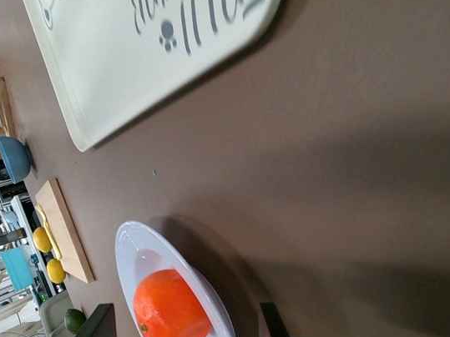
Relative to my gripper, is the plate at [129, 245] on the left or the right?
I'd say left.
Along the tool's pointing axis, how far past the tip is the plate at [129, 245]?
164 mm or so.
